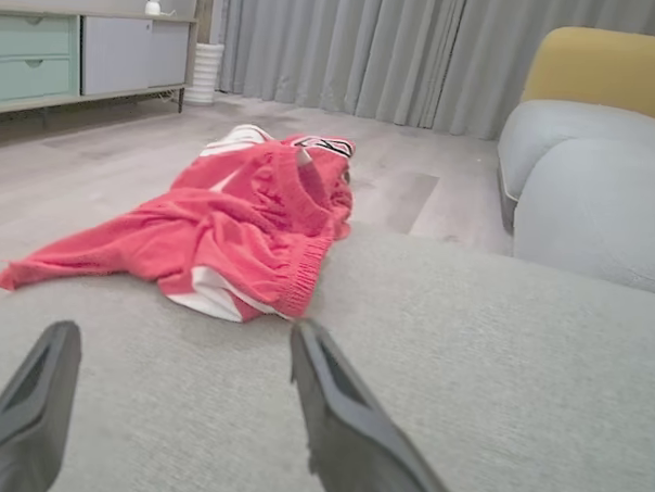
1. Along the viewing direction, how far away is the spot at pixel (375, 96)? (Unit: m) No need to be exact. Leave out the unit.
3.9
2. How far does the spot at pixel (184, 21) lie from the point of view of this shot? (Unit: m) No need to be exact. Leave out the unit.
2.8
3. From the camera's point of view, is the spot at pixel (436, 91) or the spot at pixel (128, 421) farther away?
spot at pixel (436, 91)
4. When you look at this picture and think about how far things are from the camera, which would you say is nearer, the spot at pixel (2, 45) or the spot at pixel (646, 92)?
spot at pixel (2, 45)
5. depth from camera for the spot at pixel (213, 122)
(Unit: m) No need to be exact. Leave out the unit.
2.9
